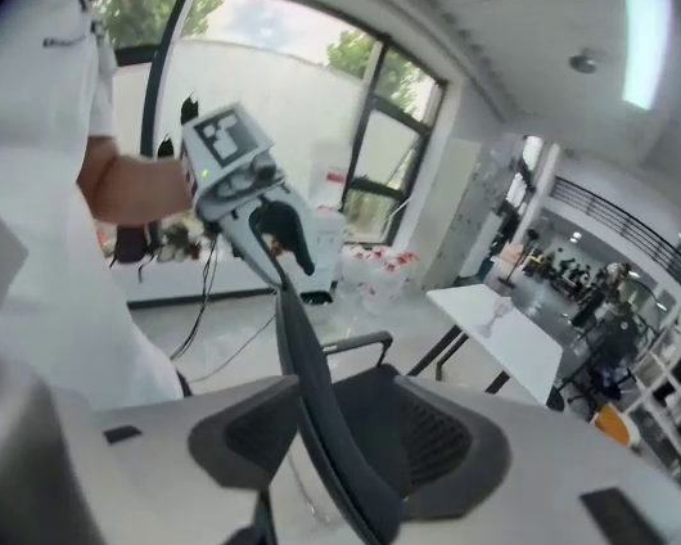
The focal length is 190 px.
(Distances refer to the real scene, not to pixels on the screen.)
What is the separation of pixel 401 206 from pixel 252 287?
1922mm

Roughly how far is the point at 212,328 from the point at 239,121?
5.019 ft

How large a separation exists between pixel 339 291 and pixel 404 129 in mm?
1964

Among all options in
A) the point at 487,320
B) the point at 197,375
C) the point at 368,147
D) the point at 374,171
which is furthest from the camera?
the point at 374,171

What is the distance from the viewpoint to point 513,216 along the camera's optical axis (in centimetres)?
303.2

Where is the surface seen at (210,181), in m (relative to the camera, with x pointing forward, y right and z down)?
(0.151, -0.120, -0.084)

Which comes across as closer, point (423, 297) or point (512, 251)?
point (423, 297)

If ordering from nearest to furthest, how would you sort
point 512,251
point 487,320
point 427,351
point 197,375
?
point 487,320, point 197,375, point 427,351, point 512,251

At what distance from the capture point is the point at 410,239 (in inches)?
91.73

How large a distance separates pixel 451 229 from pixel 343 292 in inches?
53.06

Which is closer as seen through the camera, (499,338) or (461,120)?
(499,338)

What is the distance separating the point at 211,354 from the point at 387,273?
1560 mm

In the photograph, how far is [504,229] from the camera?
3.08m

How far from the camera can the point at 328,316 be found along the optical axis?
170.0cm

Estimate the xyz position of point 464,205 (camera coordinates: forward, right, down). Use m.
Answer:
(1.750, 1.279, -0.711)

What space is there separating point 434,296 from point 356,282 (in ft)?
3.47

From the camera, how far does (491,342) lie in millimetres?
662

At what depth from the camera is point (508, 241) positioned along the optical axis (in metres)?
3.32

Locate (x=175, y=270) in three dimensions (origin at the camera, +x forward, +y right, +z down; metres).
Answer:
(1.247, -1.283, -0.026)

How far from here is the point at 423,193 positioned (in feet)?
6.94

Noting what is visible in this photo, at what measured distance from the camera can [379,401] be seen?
2.240 feet

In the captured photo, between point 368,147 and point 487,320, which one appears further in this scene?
point 368,147

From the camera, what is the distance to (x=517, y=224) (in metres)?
3.12
